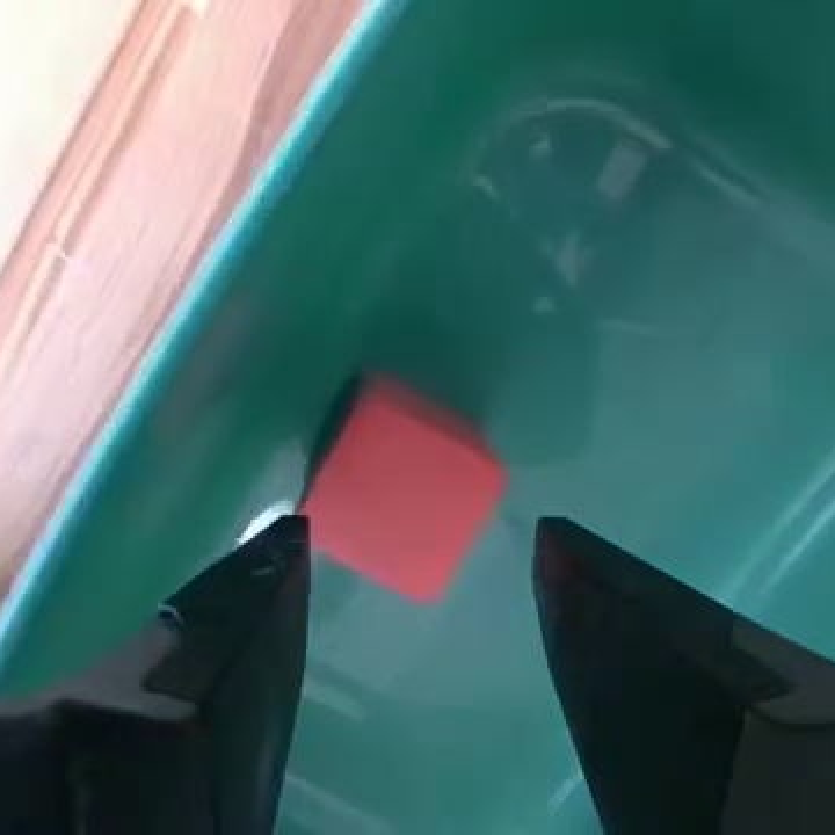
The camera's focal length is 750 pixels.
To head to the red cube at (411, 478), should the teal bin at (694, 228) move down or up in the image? down
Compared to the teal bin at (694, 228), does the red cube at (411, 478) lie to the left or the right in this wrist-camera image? left
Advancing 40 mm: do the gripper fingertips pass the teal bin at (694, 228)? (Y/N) N
